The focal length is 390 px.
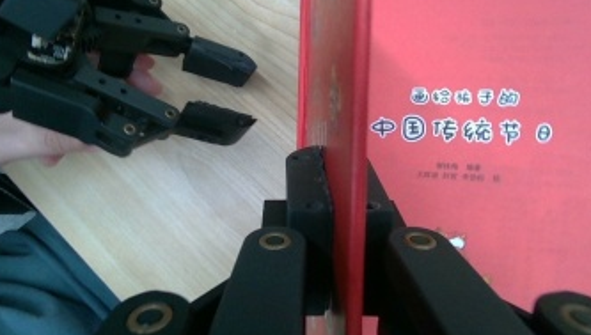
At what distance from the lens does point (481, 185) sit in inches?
8.41

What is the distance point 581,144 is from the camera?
199 millimetres

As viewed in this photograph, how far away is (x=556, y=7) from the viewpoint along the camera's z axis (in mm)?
194

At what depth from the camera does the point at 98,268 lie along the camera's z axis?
0.310 m

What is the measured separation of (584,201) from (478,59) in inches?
3.64

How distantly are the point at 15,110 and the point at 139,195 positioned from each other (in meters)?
0.138

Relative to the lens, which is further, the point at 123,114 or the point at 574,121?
the point at 574,121

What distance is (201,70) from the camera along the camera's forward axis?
228mm

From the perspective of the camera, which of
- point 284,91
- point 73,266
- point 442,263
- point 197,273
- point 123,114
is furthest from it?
point 73,266

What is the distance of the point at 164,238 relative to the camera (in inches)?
11.38

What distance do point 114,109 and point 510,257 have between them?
219 mm

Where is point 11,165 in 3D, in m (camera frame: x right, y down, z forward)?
(-0.243, -0.002, 0.326)

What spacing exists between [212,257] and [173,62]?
0.143 metres

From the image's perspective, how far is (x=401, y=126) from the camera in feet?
0.725

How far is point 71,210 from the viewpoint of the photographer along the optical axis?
311mm

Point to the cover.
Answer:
(343,50)

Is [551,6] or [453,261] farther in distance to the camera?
[551,6]

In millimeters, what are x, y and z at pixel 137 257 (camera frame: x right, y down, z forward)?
(-122, 70, 298)

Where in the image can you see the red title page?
(503, 121)
